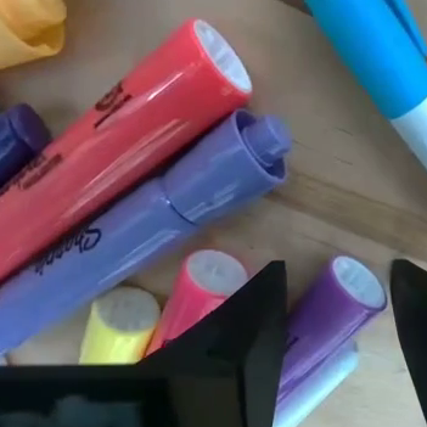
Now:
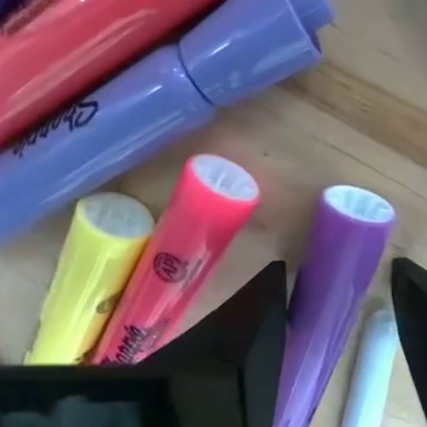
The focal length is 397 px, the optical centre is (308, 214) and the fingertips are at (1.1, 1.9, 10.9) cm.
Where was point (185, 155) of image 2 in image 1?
[183, 254]
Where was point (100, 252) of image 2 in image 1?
[115, 343]
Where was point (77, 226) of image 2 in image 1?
[93, 323]
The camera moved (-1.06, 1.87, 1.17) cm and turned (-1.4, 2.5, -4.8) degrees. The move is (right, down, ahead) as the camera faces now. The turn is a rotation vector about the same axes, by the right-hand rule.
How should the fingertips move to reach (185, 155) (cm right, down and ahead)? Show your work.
In image 1: (183, 254)
Lens distortion: small
Corrected for the turn = (183, 254) rotated by (1.4, -2.5, 4.8) degrees = (161, 233)
Parallax in y = 233 - 155 = 78 px
Pixels from centre = 233 - 214 = 19 px
Depth = (focal length * move down - pixels from centre * move ahead) / parallax = (397 * 1.87 - 19 * 1.17) / 78 = (742.39 - 22.23) / 78 = 720.16 / 78 = 9.2 cm
Right of the camera = (x - centre x) * depth / focal length = (185 - 308) * 9.2 / 397 = -2.9 cm
Down from the camera = (y - centre y) * depth / focal length = (155 - 214) * 9.2 / 397 = -1.4 cm
Offset = (right, down, depth) - fingertips = (-2.9, -1.4, 9.2) - (1.1, 1.9, 10.9) = (-4.0, -3.3, -1.7) cm
Would the fingertips close on that exact spot? no
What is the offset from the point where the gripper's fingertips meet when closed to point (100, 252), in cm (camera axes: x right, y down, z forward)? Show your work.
In image 1: (115, 343)
Lens distortion: small
Corrected for the turn = (115, 343) rotated by (1.4, -2.5, 4.8) degrees = (85, 318)
Parallax in y = 318 - 252 = 66 px
Pixels from centre = 318 - 214 = 104 px
Depth = (focal length * move down - pixels from centre * move ahead) / parallax = (397 * 1.87 - 104 * 1.17) / 66 = (742.39 - 121.68) / 66 = 620.71 / 66 = 9.4 cm
Right of the camera = (x - centre x) * depth / focal length = (100 - 308) * 9.4 / 397 = -4.9 cm
Down from the camera = (y - centre y) * depth / focal length = (252 - 214) * 9.4 / 397 = 0.9 cm
Offset = (right, down, depth) - fingertips = (-4.9, 0.9, 9.4) - (1.1, 1.9, 10.9) = (-6.0, -1.0, -1.5) cm
Would the fingertips close on that exact spot? no
